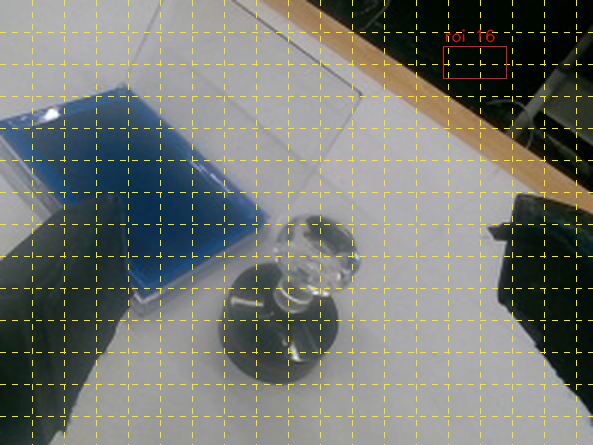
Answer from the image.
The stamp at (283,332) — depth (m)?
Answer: approx. 0.221 m
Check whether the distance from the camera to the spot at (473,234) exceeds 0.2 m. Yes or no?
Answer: yes
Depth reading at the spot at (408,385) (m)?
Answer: approx. 0.252 m
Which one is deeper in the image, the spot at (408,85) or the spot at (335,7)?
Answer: the spot at (335,7)
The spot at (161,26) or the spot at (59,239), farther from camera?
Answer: the spot at (161,26)
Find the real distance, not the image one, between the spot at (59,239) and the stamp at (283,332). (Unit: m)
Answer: approx. 0.155 m
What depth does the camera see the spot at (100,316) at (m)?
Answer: approx. 0.083 m
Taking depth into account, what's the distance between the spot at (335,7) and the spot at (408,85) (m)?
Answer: approx. 1.288 m
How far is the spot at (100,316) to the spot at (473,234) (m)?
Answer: approx. 0.307 m
